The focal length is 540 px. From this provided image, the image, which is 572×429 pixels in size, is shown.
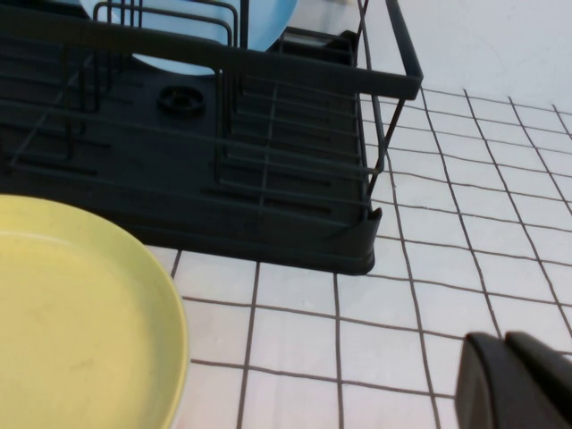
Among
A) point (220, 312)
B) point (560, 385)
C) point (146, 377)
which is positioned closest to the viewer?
point (560, 385)

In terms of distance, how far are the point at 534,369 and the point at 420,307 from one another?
0.265 m

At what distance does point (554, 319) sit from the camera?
1.201ft

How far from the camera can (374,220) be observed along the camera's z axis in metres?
0.347

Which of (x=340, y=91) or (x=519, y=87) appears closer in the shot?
(x=340, y=91)

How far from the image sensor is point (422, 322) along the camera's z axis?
13.58 inches

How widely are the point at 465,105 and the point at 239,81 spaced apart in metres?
0.245

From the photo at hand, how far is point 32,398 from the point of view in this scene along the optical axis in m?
0.253

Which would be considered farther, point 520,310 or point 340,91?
point 520,310

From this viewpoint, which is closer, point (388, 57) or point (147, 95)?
point (147, 95)

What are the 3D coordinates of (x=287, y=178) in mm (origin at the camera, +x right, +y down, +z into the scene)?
(7, -33, 415)

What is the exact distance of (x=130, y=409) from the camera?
0.821 ft

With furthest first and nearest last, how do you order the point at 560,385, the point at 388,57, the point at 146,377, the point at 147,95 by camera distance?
1. the point at 388,57
2. the point at 147,95
3. the point at 146,377
4. the point at 560,385

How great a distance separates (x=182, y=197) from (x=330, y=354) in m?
0.140

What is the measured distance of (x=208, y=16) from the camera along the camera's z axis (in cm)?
51.3

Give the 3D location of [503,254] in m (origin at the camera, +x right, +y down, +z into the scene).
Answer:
(0.169, 0.025, 0.409)

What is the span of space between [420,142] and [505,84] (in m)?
0.169

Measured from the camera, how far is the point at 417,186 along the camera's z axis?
0.458m

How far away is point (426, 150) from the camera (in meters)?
0.502

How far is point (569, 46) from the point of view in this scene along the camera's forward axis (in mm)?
571

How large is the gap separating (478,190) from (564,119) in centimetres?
20.9

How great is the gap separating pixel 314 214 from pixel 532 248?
0.174 metres

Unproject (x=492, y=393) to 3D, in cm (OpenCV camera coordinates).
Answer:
(3.4, 2.8, 8.8)
